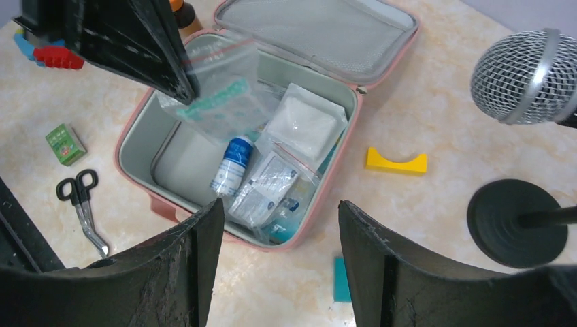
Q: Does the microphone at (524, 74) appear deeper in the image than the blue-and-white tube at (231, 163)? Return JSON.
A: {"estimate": false}
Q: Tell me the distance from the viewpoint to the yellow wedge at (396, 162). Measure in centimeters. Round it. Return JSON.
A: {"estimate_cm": 40}
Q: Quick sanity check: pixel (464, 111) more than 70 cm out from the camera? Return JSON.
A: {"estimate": false}
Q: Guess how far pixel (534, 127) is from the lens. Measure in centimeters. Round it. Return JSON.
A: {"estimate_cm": 40}
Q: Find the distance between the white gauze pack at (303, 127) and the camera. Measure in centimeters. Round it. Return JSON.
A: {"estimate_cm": 39}
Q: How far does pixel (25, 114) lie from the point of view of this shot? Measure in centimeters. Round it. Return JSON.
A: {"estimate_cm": 48}
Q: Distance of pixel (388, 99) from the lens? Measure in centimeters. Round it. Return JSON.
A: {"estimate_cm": 43}
